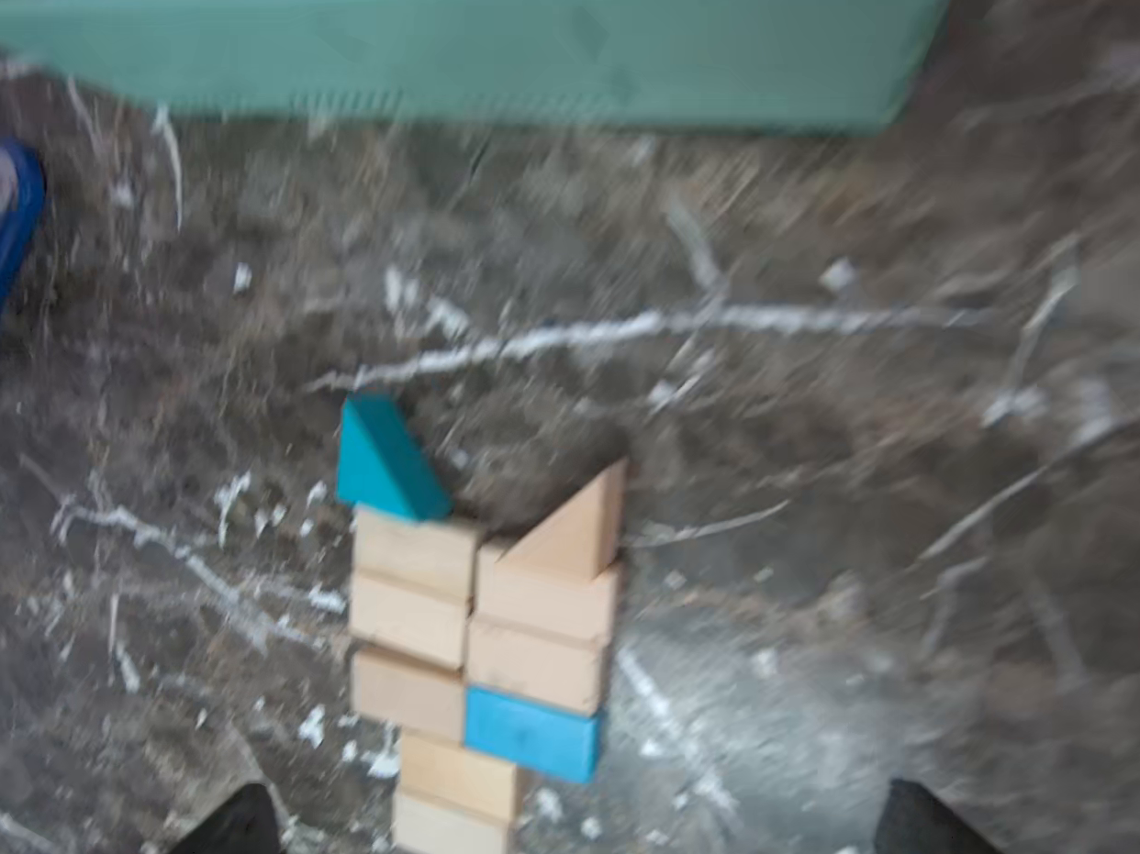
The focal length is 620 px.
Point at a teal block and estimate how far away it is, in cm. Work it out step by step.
Location: (389, 481)
Endpoints: (392, 513), (400, 415)
Size in the image = √((400 − 392)² + (513 − 415)²) = 98 px
Real size ≈ 4.2 cm
Depth = focal length × real size ÷ size in the image = 620 × 4.2 ÷ 98 = 26.6 cm
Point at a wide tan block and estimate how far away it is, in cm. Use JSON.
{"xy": [413, 622], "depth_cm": 27.9}
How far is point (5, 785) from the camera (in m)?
0.429
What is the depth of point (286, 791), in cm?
34.0
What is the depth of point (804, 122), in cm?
20.5
